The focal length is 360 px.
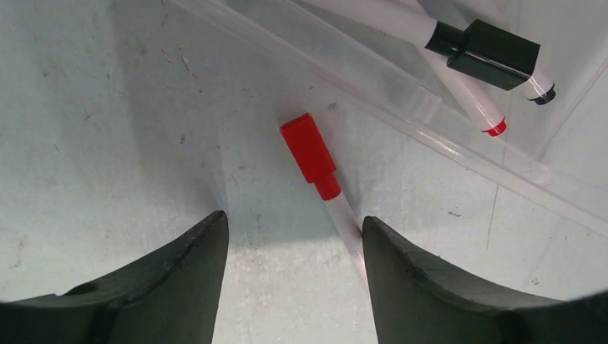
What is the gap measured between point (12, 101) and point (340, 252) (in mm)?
144

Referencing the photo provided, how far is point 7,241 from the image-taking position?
0.145 m

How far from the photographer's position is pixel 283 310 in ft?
0.560

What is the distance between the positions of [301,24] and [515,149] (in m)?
0.106

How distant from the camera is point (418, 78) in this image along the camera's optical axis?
0.144 meters

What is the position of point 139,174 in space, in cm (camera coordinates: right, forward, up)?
(-6.7, 14.3, -0.1)

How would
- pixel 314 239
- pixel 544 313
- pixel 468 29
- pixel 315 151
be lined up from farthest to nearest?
1. pixel 314 239
2. pixel 315 151
3. pixel 468 29
4. pixel 544 313

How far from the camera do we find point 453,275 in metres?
0.086

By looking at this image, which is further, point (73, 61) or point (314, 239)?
point (314, 239)

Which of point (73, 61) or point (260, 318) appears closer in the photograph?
point (73, 61)

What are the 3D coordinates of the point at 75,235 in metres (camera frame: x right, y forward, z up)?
(-0.097, 0.148, -0.027)

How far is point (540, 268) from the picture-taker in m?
0.180

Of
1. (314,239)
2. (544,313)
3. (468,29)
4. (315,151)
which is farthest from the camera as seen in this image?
(314,239)

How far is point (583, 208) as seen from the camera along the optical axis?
0.172m

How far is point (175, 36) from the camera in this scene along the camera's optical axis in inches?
5.12

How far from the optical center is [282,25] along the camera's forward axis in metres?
0.133

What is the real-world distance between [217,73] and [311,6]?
0.139 feet

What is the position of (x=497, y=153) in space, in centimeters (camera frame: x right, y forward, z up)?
(8.4, 15.8, 0.8)

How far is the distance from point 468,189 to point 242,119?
0.341ft

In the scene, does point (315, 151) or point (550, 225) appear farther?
point (550, 225)

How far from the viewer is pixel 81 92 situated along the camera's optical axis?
0.433ft

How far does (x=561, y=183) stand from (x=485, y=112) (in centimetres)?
6.7

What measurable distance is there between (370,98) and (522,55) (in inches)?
2.07
